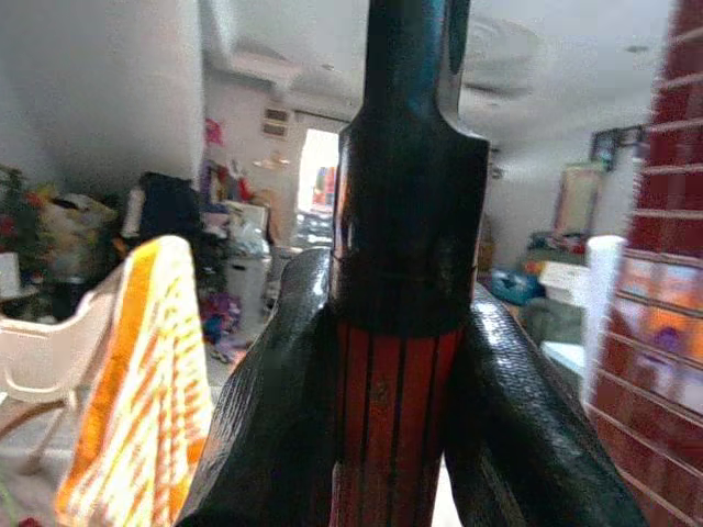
> Depth to pixel (156, 321), please. (Unit: inches)
about 40.4 inches
> If you stretched a string from pixel (156, 321) straight to pixel (174, 346), how long would it be? (Unit: inches)
about 3.6 inches
> In this picture, how far from the camera is pixel (658, 224)? (Unit: inches)
about 19.4 inches
